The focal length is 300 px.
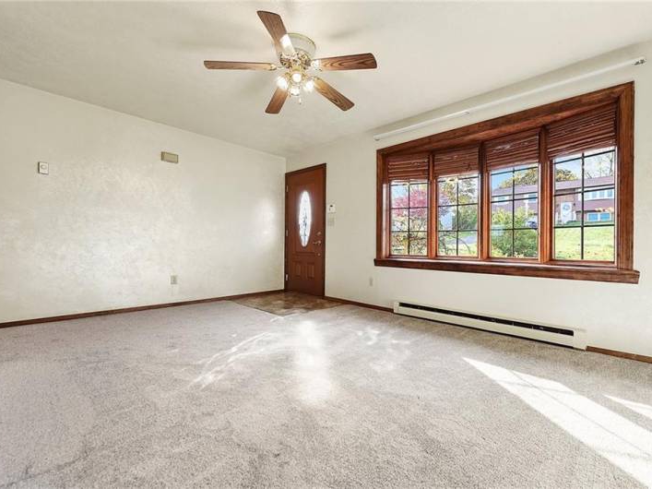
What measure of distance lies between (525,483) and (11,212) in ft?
17.1

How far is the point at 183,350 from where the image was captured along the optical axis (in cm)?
288

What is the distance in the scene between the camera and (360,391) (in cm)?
204

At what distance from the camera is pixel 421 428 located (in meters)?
1.63

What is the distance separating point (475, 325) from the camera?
136 inches

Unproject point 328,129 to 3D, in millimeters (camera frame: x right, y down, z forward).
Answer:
(57, -1792, 4734)

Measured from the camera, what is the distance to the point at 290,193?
20.4 ft

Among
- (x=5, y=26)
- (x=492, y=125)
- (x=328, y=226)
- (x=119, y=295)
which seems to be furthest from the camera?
(x=328, y=226)

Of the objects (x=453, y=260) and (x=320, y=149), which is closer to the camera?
(x=453, y=260)

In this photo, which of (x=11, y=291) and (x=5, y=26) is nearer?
(x=5, y=26)

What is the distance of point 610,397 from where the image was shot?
1914 mm

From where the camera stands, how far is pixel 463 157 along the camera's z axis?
3.89 m

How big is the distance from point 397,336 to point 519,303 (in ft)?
4.54

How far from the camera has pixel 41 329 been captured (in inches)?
139

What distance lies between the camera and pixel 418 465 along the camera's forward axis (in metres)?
1.36

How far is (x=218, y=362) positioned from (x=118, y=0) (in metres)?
2.86

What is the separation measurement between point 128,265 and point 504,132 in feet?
17.2

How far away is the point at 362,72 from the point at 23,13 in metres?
2.80

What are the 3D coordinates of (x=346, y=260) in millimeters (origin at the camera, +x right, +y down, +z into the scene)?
(356, 272, 5090)

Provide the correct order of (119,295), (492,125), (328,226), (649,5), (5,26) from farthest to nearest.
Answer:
(328,226) → (119,295) → (492,125) → (5,26) → (649,5)

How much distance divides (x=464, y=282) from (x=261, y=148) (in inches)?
166

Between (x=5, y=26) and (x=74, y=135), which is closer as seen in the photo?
(x=5, y=26)

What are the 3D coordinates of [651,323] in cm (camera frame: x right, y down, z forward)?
(280, 68, 247)
